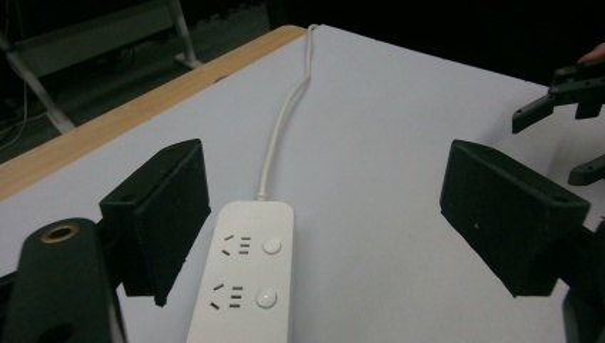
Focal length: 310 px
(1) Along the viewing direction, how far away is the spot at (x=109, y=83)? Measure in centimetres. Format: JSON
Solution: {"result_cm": 166.3}
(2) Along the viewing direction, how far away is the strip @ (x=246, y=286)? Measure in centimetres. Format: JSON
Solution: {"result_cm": 22.9}
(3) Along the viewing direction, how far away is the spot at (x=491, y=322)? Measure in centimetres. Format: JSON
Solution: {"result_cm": 23.6}
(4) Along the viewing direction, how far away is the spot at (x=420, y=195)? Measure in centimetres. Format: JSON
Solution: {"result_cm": 32.2}
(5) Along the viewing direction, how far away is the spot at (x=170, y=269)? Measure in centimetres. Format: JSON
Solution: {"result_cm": 8.1}
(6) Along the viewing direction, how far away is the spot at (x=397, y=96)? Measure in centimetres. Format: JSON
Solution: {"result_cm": 44.6}
